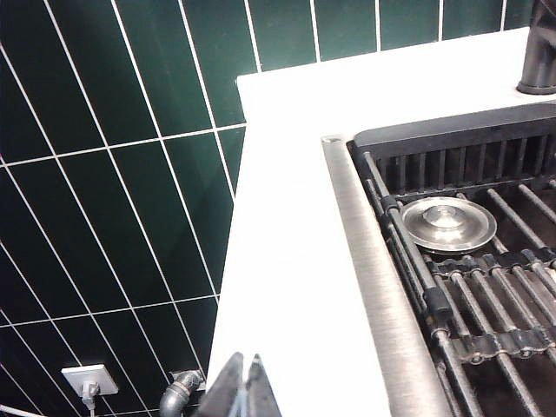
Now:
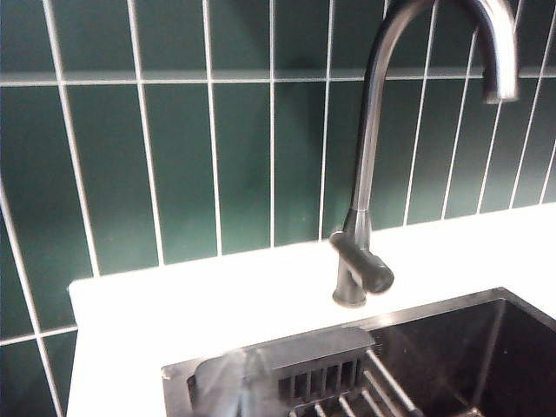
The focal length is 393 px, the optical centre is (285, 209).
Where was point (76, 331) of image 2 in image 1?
[244, 126]
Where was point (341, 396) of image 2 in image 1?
[523, 183]
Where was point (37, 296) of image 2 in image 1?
[212, 89]
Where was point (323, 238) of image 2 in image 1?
[506, 28]
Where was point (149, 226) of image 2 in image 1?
[306, 10]
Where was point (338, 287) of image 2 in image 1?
[525, 72]
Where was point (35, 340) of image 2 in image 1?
[213, 133]
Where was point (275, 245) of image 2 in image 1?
[444, 38]
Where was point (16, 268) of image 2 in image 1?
[193, 58]
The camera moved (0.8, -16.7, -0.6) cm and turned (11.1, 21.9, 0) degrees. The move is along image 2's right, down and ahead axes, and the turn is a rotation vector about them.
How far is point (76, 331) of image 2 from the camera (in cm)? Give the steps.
Match in image 1: (244, 126)
Lens distortion: small
With the camera's turn undone = (244, 126) rotated by (-11.1, -21.9, 0) degrees = (80, 199)
Parallax in y = 199 - 331 = -132 px
Pixels from centre = 199 - 209 = -10 px
Depth = (focal length · move down - pixels from centre · move ahead) / parallax = (393 · (-16.7) - (-10) · (-0.6)) / (-132) = (-6563.1 - 6) / (-132) = -6569.1 / (-132) = 49.8 cm
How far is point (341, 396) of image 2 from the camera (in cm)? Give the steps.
Match in image 1: (523, 183)
Lens distortion: small
With the camera's turn undone = (523, 183) rotated by (-11.1, -21.9, 0) degrees = (350, 259)
Parallax in y = 259 - 396 = -137 px
Pixels from centre = 259 - 209 = 50 px
Depth = (focal length · move down - pixels from centre · move ahead) / parallax = (393 · (-16.7) - 50 · (-0.6)) / (-137) = (-6563.1 - (-30)) / (-137) = -6533.1 / (-137) = 47.7 cm
